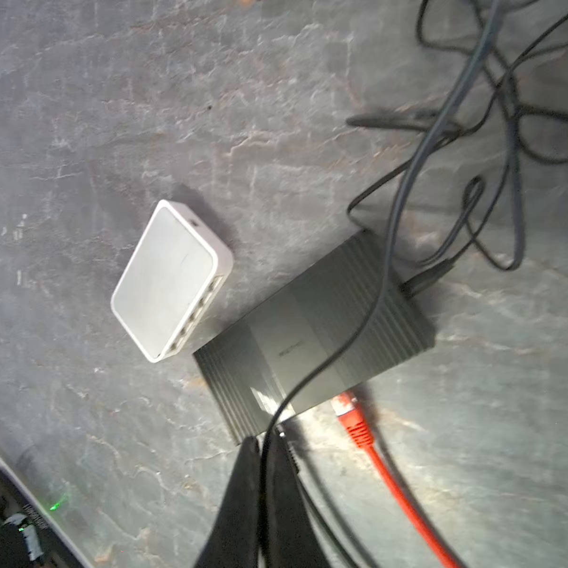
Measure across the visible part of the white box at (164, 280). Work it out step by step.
Physical size ≈ 7.4 cm
Edge pixels: (130, 259), (206, 308)
Apparent size = √((206 − 130)² + (308 − 259)²) = 90 px
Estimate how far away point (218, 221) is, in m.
0.24
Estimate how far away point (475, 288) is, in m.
0.17
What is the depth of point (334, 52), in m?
0.20
